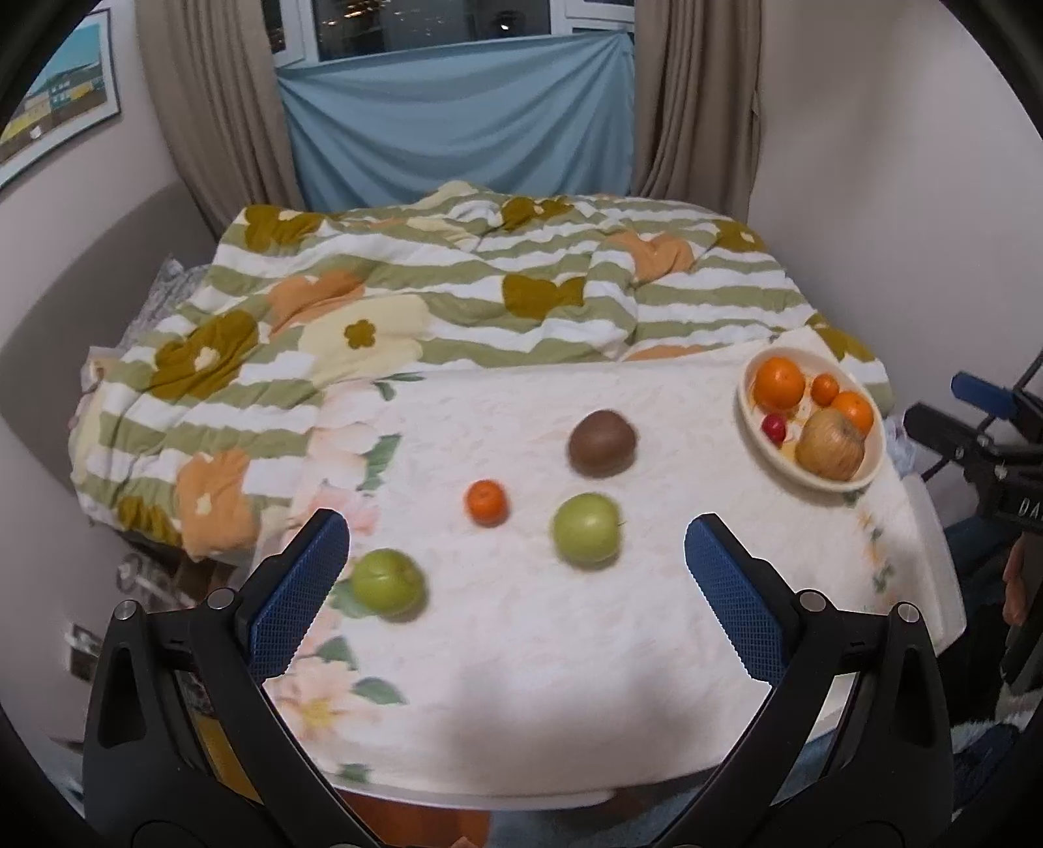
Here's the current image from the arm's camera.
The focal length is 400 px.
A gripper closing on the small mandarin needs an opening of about 4 cm.
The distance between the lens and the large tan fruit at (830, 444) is 28 cm.
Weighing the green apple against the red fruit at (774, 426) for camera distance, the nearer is the green apple.
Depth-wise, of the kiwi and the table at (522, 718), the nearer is the table.
